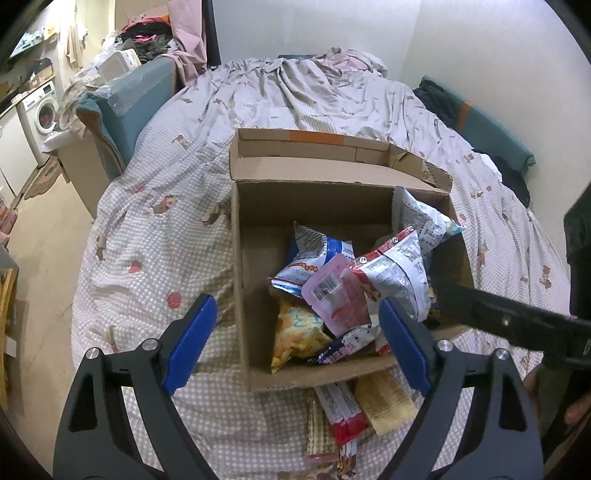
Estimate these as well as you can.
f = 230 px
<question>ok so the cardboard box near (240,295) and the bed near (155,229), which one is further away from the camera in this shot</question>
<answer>The bed</answer>
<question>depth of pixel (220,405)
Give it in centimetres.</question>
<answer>About 17.8 centimetres</answer>
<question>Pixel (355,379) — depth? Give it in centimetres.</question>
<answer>About 21.6 centimetres</answer>
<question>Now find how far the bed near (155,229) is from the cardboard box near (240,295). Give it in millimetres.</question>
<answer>About 231 millimetres</answer>
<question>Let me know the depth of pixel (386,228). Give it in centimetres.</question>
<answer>About 33.8 centimetres</answer>
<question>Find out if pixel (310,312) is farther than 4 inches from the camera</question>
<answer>Yes</answer>
